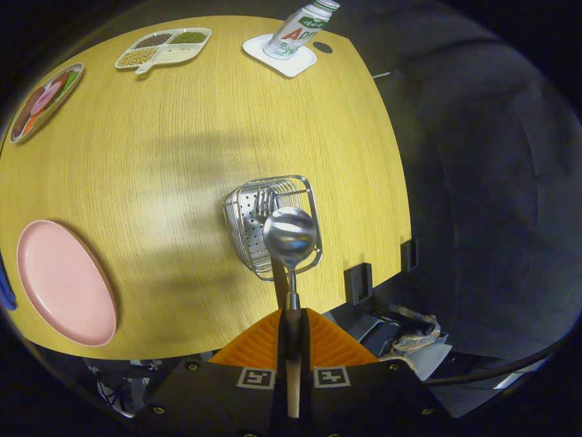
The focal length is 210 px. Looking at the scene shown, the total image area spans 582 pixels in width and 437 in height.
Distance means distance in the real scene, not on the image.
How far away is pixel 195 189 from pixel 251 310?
0.703ft

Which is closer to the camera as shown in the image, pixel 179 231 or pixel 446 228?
pixel 179 231

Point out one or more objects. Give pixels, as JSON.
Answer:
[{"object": "wire holder", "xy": [251, 232]}, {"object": "pink plate", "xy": [64, 282]}]

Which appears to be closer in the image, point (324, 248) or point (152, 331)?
point (152, 331)

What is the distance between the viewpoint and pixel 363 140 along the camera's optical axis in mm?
403

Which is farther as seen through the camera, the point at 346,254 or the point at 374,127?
the point at 374,127

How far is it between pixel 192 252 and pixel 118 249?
0.106m

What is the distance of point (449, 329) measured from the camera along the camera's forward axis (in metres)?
0.771

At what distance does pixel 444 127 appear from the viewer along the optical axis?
1.708ft

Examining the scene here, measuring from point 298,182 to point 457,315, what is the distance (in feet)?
3.618

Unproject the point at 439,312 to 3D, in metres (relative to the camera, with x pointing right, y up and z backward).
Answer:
(0.787, -0.560, -0.825)

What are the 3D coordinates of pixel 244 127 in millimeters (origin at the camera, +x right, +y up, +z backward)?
(-70, 157, -288)

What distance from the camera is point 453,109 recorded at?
1.475ft

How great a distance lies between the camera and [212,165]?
26.9cm

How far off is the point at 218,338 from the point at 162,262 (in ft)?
0.513

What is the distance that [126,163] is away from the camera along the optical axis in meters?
0.212

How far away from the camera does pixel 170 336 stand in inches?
8.96

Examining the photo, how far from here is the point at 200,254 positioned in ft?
0.851
